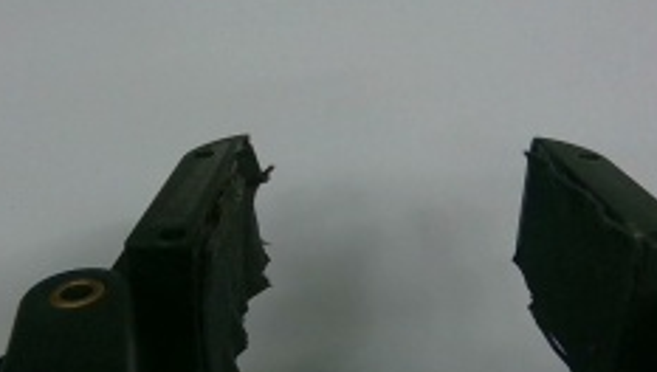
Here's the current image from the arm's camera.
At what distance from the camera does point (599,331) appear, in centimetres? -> That's 8.2 centimetres.
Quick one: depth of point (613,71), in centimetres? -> Close to 18.6 centimetres.
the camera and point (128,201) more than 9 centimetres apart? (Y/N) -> Y
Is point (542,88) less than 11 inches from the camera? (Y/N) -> Y
